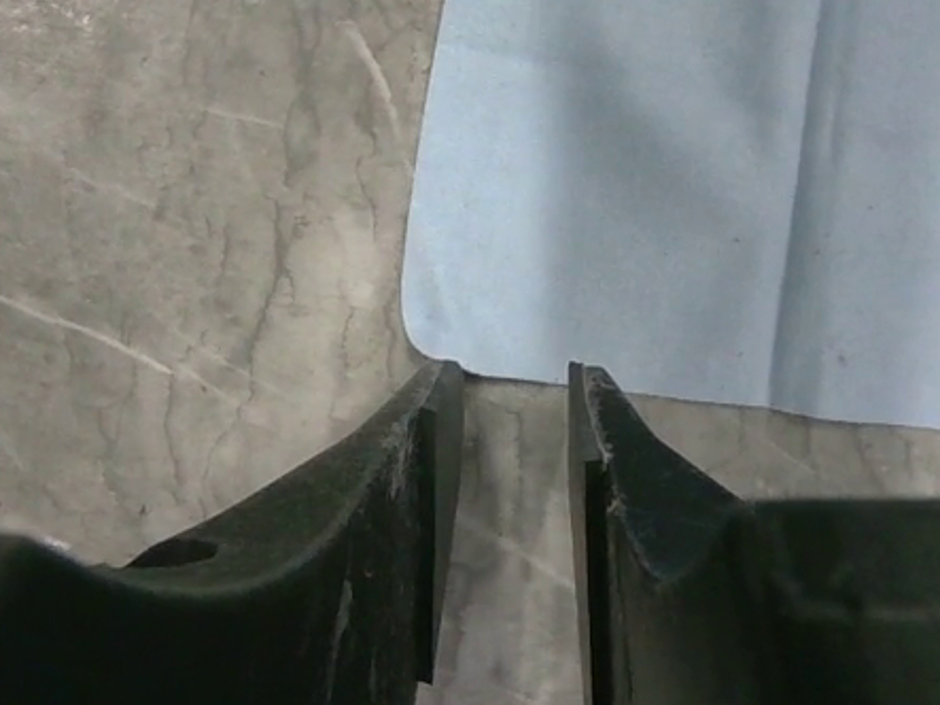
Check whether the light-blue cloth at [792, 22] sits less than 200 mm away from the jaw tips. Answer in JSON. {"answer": true}
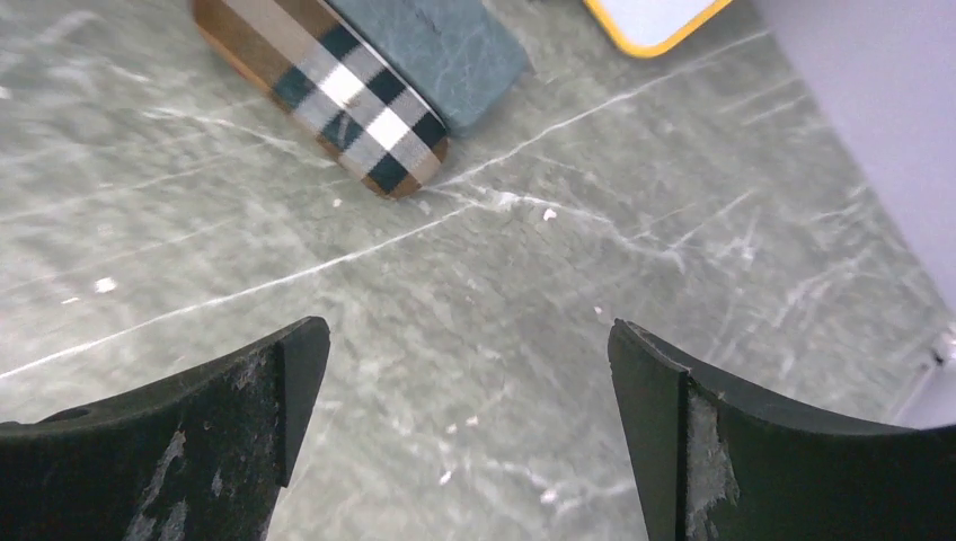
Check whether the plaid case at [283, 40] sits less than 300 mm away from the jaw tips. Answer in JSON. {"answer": true}
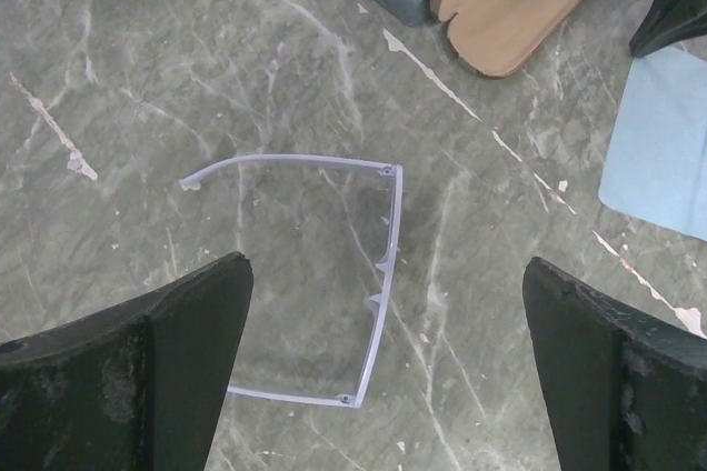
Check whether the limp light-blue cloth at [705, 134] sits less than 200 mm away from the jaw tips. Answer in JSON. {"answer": false}
